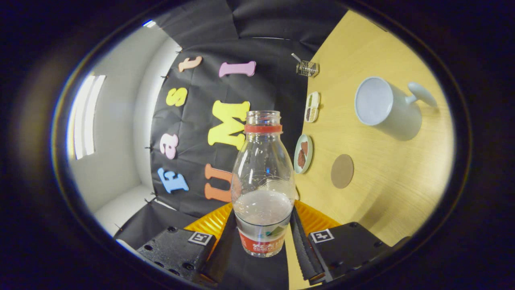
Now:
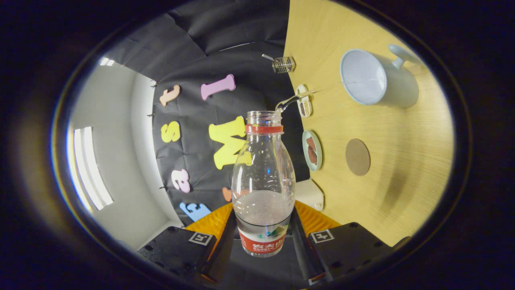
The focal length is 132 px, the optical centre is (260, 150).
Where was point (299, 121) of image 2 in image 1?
[300, 124]
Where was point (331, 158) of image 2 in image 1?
[318, 165]
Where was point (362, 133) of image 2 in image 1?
[353, 151]
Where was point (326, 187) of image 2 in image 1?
[304, 191]
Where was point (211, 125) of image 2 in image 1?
[217, 101]
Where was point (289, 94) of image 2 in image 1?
[301, 96]
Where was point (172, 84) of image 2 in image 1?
[196, 55]
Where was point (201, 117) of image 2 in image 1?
[210, 91]
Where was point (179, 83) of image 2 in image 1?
[202, 55]
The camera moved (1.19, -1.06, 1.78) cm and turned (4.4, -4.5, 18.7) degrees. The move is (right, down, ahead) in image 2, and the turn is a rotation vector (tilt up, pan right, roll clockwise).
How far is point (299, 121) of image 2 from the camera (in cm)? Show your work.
Same point in image 1: (300, 124)
Lens distortion: too large to triangulate
Depth ≈ 77.6 cm
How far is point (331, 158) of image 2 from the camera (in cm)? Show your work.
Same point in image 1: (318, 165)
Lens distortion: too large to triangulate
Depth ≈ 42.4 cm
